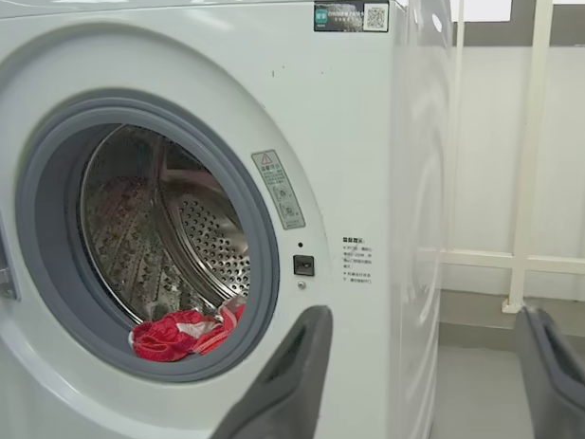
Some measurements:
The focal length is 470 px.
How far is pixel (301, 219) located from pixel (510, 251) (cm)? ~94.6 centimeters
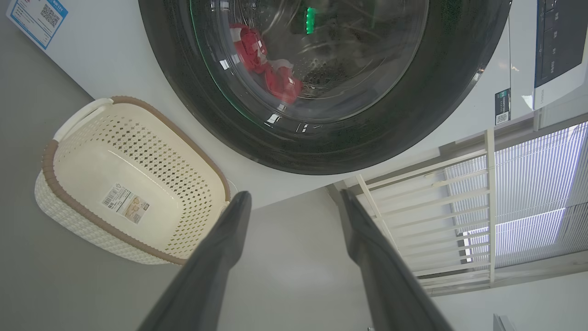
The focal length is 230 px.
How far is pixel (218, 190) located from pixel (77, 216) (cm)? ~25.5 centimeters
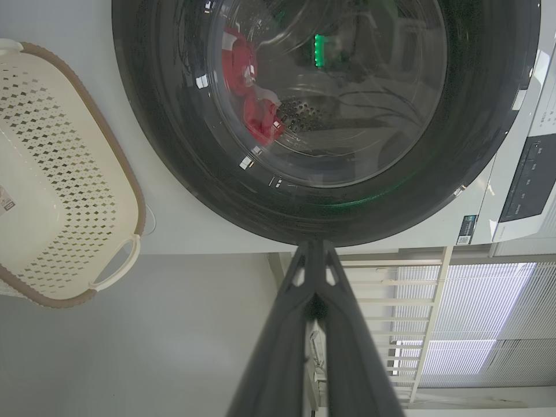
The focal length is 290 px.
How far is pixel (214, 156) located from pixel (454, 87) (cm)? ~32.2 centimeters
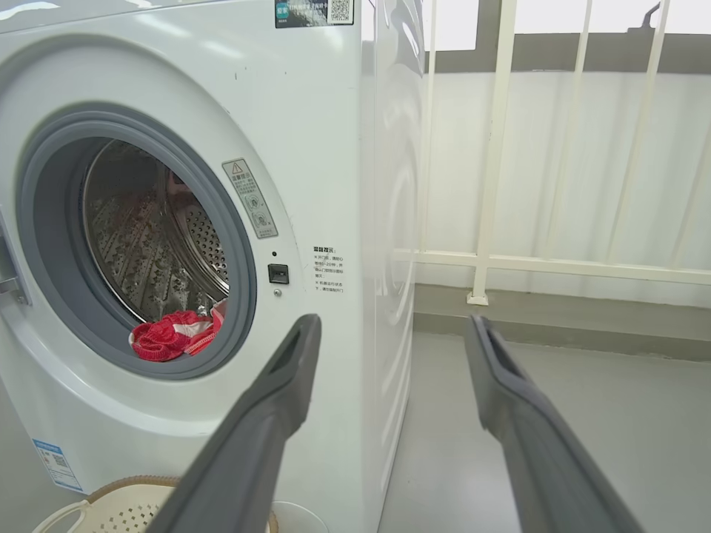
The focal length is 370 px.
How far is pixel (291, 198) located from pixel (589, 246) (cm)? ~111.4 centimeters
